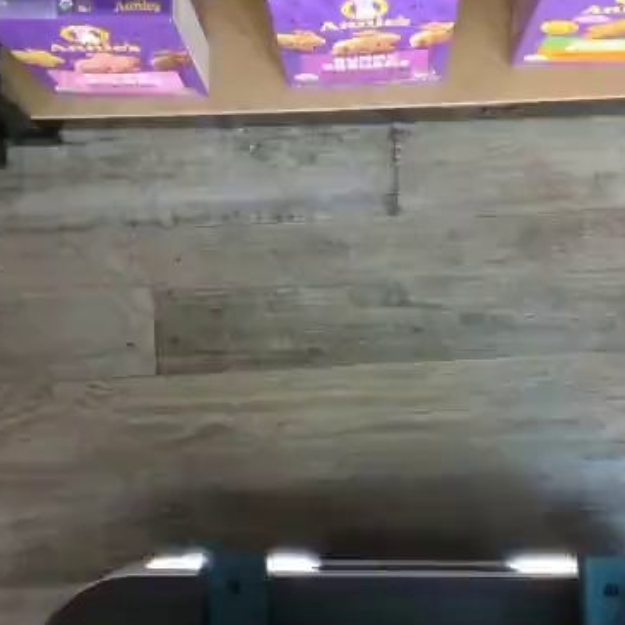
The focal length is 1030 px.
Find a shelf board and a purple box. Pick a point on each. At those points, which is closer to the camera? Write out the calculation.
Shelf board: at (247, 72), depth ≈ 92.6 cm
Purple box: at (341, 38), depth ≈ 80.8 cm
Compare the depths: 80.8 < 92.6
Closer: purple box
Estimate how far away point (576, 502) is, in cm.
98.2
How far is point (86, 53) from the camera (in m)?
0.80
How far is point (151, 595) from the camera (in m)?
0.67
